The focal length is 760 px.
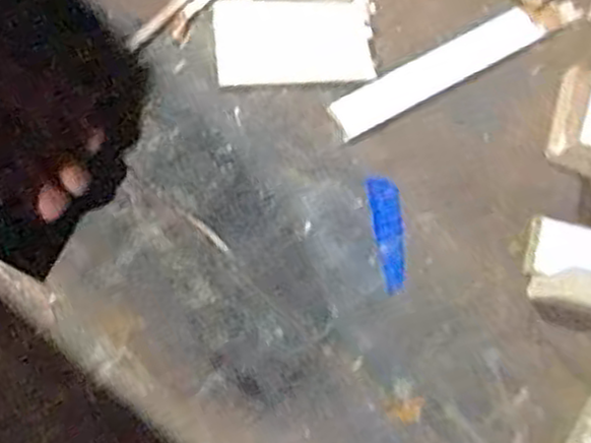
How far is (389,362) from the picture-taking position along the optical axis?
1.771ft

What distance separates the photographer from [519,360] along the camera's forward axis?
55.7 centimetres

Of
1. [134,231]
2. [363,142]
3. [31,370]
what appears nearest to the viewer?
[134,231]

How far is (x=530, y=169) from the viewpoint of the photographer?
1.883ft

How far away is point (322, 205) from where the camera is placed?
54.4cm

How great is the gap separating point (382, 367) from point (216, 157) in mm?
177

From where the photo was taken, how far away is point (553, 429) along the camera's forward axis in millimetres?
552

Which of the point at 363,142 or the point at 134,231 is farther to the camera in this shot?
the point at 363,142

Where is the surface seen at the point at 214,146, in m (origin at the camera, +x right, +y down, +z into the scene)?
(-0.057, -0.052, 0.531)

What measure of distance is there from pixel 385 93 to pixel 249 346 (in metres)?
0.203

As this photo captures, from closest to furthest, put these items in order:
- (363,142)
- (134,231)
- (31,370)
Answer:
(134,231)
(363,142)
(31,370)

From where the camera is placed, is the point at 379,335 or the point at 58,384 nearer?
the point at 379,335

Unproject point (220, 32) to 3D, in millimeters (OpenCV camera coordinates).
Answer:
(-54, -137, 544)

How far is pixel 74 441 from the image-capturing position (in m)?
1.241

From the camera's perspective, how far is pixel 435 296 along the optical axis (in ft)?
1.809

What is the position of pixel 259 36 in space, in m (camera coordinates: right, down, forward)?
(-0.026, -0.134, 0.548)

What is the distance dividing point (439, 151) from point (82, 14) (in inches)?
10.73

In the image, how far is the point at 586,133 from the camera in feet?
1.829

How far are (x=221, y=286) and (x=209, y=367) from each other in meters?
0.053

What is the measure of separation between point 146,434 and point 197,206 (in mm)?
836

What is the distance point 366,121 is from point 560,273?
16.2cm

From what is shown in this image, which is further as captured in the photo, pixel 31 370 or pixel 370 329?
pixel 31 370

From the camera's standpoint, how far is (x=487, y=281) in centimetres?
56.0
